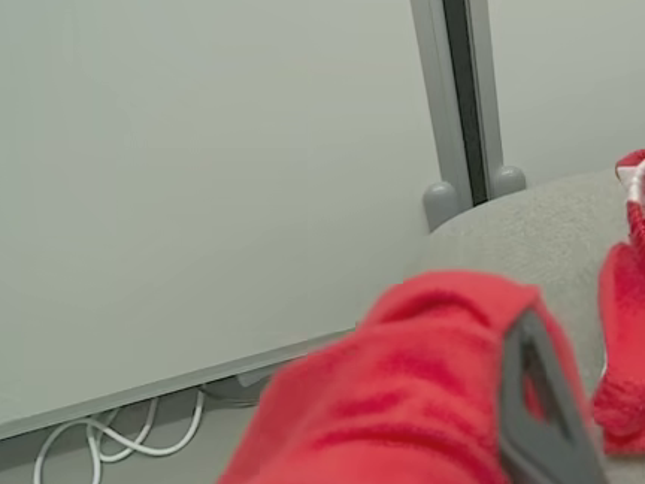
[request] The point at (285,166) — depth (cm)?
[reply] about 79.8 centimetres
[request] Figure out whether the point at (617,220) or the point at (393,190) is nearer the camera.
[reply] the point at (617,220)
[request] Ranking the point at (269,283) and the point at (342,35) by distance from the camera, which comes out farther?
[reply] the point at (269,283)
